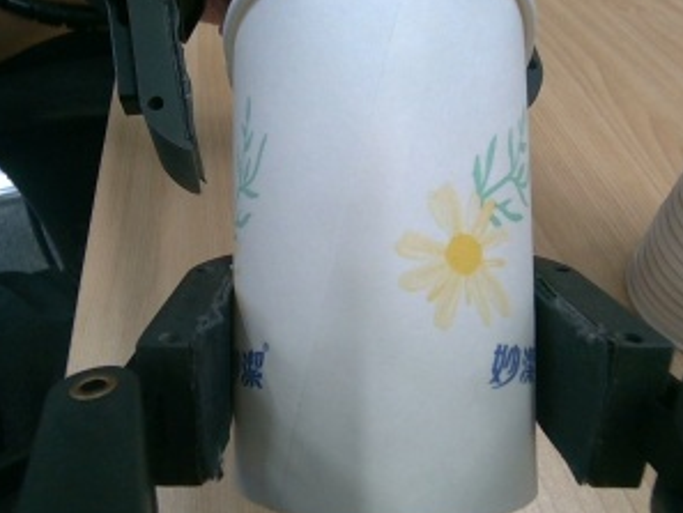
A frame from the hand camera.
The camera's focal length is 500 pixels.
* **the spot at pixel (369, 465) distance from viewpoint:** 70mm
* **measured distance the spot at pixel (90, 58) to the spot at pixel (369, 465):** 453mm
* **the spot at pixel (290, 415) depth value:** 73mm
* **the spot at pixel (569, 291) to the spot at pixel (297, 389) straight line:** 48mm
